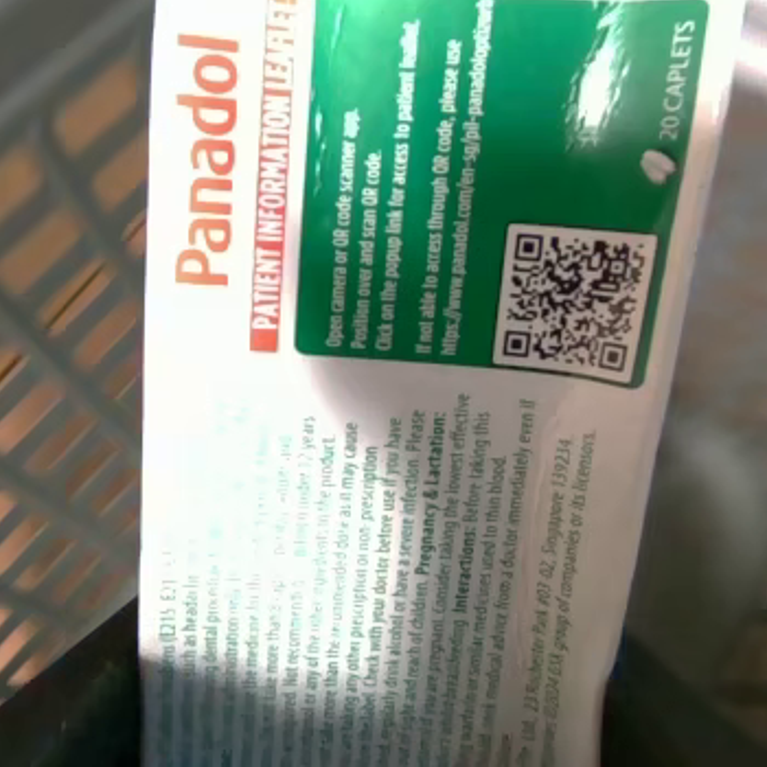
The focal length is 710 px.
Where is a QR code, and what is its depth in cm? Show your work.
Position in the image: (577, 272)
Endpoints: (502, 293), (644, 310)
Size in pixels = √((644 - 502)² + (310 - 293)²) = 143 px
Real size ≈ 1.2 cm
Distance from the camera = focal length · real size / size in pixels = 710 · 1.2 / 143 = 6.0 cm
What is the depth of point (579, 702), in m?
0.069
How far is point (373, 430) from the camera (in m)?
0.066
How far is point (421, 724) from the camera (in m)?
0.070
